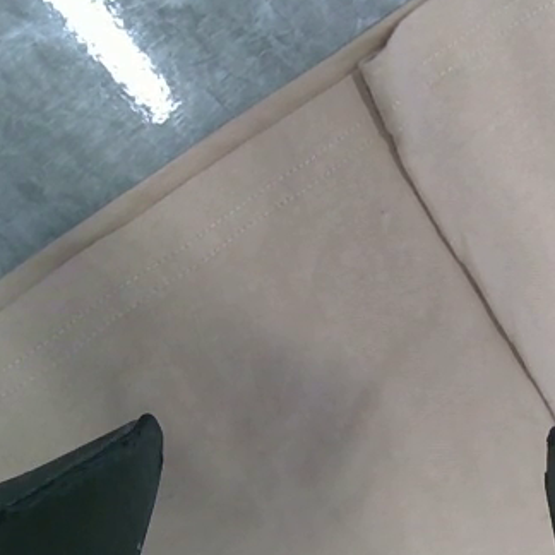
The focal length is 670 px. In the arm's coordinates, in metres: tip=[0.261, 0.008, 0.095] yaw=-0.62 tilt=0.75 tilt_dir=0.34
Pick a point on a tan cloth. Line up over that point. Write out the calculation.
Tan cloth: at (477, 250)
Where the gripper would land: (242, 346)
Offset right in the picture ≈ 0.090 m
Offset up in the picture ≈ 0.027 m
Picture right, in the arm's axes = (cos(yaw), sin(yaw)) = (cos(-0.62), sin(-0.62)) = (0.814, -0.581)
Picture up, in the arm's axes = (-sin(yaw), cos(yaw)) = (0.581, 0.814)
Move = offset right × picture right + offset up × picture up = 0.090 × (0.814, -0.581) + 0.027 × (0.581, 0.814) = (0.089, -0.030) m
Target = tip + move = (0.261, 0.008) + (0.089, -0.030) = (0.350, -0.022) m
Length of the move = √(0.089² + (-0.030)²) = 0.094 m
Lined up to begin with (within 0.02 m)? 0.094 ≥ 0.02, so no
